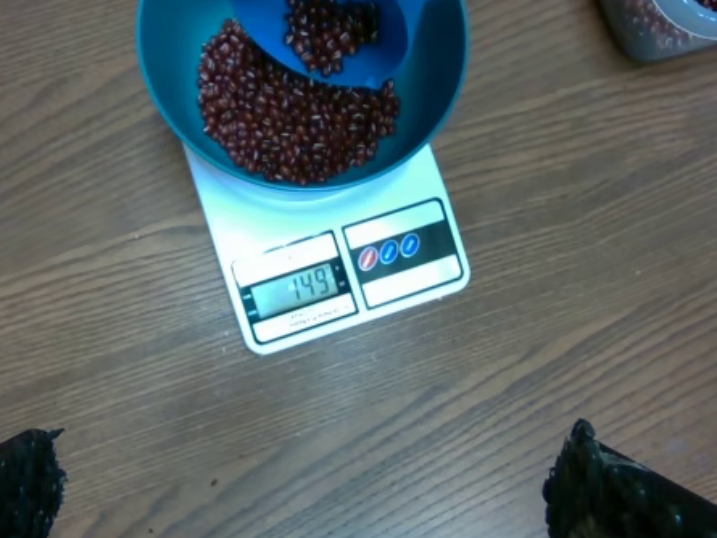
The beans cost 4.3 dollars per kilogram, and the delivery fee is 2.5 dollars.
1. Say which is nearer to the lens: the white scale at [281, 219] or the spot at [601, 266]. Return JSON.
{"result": "white scale at [281, 219]"}
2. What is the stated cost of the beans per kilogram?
4.3 dollars per kilogram
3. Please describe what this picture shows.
A teal bowl holding dark red beans and a blue scoop rests on a white digital scale on a wooden surface, with two dark gripper fingers visible at the lower corners and part of a container at the upper right.
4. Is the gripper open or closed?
The gripper is open.
